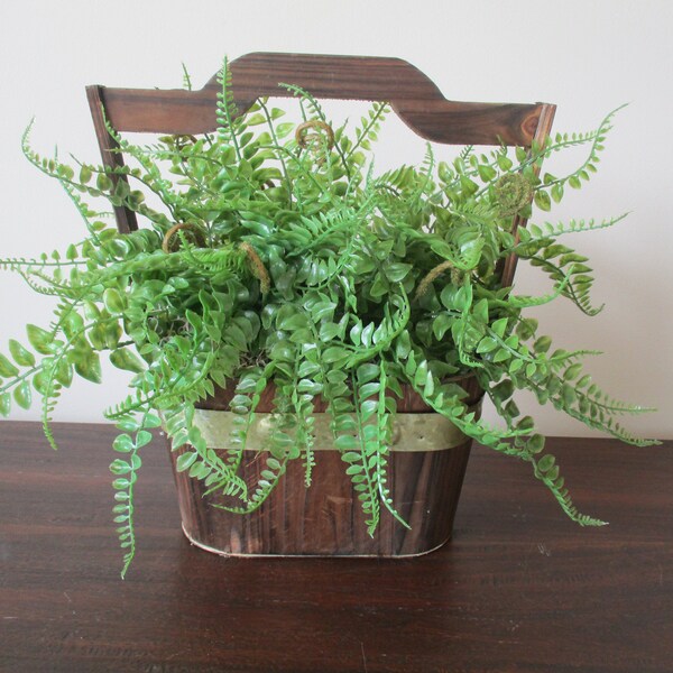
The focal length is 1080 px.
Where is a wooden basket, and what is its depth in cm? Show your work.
Location: (332, 487)
Edges: (315, 56), (339, 551)
Apparent size = √((339 - 315)² + (551 - 56)²) = 496 px
Physical size ≈ 33.4 cm
Depth = focal length × physical size / apparent size = 1080 × 33.4 / 496 = 72.7 cm
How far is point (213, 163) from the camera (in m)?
0.682
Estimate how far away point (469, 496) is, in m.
0.827
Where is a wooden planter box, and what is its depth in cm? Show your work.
Location: (337, 498)
Edges: (182, 525), (462, 476)
Apparent size = √((462 - 182)² + (525 - 476)²) = 284 px
Physical size ≈ 18.8 cm
Depth = focal length × physical size / apparent size = 1080 × 18.8 / 284 = 71.5 cm
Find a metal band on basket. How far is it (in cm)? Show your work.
Location: (403, 430)
Edges: (194, 423), (466, 436)
Apparent size = √((466 - 194)² + (436 - 423)²) = 272 px
Physical size ≈ 17.1 cm
Depth = focal length × physical size / apparent size = 1080 × 17.1 / 272 = 67.9 cm
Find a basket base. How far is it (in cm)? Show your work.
Location: (304, 555)
Edges: (187, 540), (448, 542)
Apparent size = √((448 - 187)² + (542 - 540)²) = 261 px
Physical size ≈ 17.5 cm
Depth = focal length × physical size / apparent size = 1080 × 17.5 / 261 = 72.4 cm
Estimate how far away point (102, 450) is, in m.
0.907
